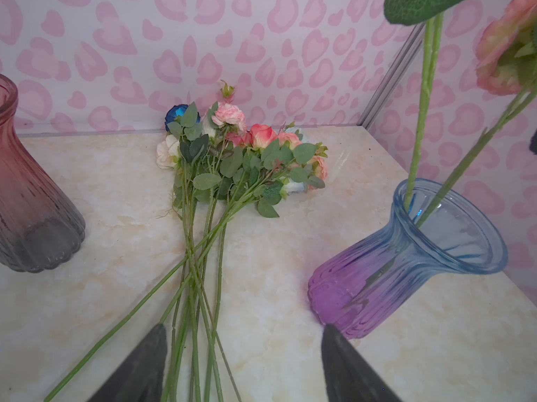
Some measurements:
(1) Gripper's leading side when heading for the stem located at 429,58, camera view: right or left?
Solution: Right.
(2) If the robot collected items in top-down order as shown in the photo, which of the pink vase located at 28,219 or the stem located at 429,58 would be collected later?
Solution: The pink vase.
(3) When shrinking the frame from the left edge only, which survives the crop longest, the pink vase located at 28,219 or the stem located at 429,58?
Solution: The stem.
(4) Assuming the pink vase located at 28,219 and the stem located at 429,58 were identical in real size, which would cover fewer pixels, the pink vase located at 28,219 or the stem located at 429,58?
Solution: The pink vase.
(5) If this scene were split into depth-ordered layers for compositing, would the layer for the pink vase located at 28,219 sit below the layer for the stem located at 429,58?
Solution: Yes.
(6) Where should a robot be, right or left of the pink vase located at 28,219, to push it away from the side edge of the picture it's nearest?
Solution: Left.
